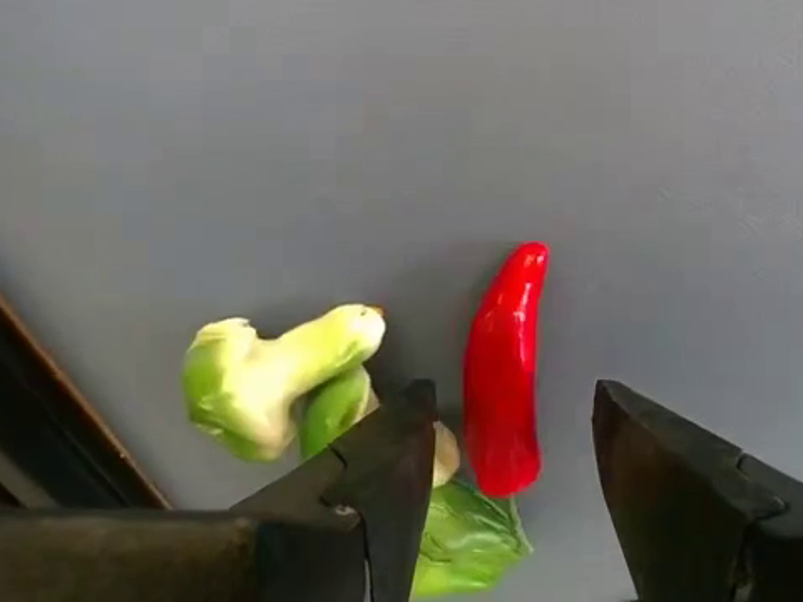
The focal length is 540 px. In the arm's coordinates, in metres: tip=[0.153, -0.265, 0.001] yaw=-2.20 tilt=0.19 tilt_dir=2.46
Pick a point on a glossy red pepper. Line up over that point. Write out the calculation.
Glossy red pepper: pixel (514, 318)
Where the gripper would land: (497, 388)
Gap right in the image ≈ 0.003 m
Gap up in the image ≈ 0.016 m
Image right, in the arm's axes = (cos(yaw), sin(yaw)) = (cos(-2.20), sin(-2.20)) = (-0.589, -0.808)
Image up, in the arm's axes = (-sin(yaw), cos(yaw)) = (0.808, -0.589)
Move = gap right · image right + gap up · image up = 0.003 · (-0.589, -0.808) + 0.016 · (0.808, -0.589) = (0.011, -0.012) m
Goal = tip + move = (0.153, -0.265) + (0.011, -0.012) = (0.164, -0.277) m
Distance to move = √(0.011² + (-0.012)²) = 0.016 m
Lined up to begin with (within 0.02 m)? 0.016 < 0.02, so yes
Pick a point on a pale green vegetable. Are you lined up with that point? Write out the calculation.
Pale green vegetable: pixel (268, 377)
Where the gripper would land: (497, 388)
Gap right in the image ≈ -0.046 m
Gap up in the image ≈ 0.006 m
Image right, in the arm's axes = (cos(yaw), sin(yaw)) = (cos(-2.20), sin(-2.20)) = (-0.589, -0.808)
Image up, in the arm's axes = (-sin(yaw), cos(yaw)) = (0.808, -0.589)
Move = gap right · image right + gap up · image up = -0.046 · (-0.589, -0.808) + 0.006 · (0.808, -0.589) = (0.032, 0.034) m
Goal = tip + move = (0.153, -0.265) + (0.032, 0.034) = (0.185, -0.231) m
Distance to move = √(0.032² + 0.034²) = 0.047 m
Lined up (within 0.02 m)? 0.047 ≥ 0.02, so no
